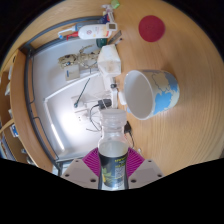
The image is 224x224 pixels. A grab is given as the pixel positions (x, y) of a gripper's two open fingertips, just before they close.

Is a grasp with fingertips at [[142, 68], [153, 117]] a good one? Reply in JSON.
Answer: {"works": true}

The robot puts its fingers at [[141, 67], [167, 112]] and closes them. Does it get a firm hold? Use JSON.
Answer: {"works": true}

